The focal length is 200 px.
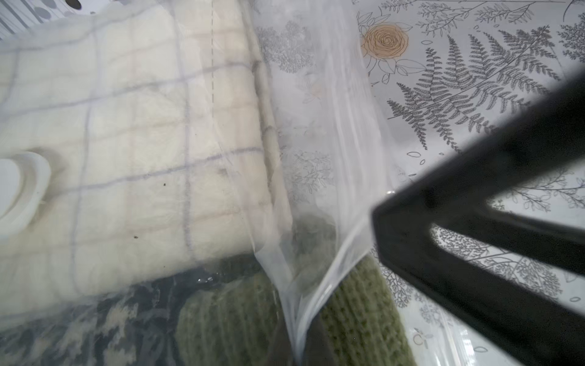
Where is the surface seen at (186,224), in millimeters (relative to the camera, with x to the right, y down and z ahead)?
(-61, 21, 115)

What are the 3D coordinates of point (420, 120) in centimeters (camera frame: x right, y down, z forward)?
(10.1, -4.8, 16.7)

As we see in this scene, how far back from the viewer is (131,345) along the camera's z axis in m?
0.108

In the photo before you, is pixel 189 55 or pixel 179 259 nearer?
pixel 179 259

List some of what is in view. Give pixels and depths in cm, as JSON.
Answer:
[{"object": "vacuum bag", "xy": [319, 152], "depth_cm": 16.8}]

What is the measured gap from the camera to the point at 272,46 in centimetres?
20.1

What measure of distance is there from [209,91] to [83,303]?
0.443ft

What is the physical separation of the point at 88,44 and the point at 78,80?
0.033 meters

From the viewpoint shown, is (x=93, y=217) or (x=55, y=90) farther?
(x=55, y=90)

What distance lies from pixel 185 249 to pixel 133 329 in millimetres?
46

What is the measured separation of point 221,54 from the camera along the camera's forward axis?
14.4cm

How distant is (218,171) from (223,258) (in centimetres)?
4.7

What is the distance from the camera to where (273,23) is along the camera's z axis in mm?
208

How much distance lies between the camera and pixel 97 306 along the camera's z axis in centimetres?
11.3

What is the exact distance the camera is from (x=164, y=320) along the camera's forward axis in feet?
0.362

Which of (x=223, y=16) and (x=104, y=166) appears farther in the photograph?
(x=223, y=16)

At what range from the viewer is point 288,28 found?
205 mm

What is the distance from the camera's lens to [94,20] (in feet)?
0.548
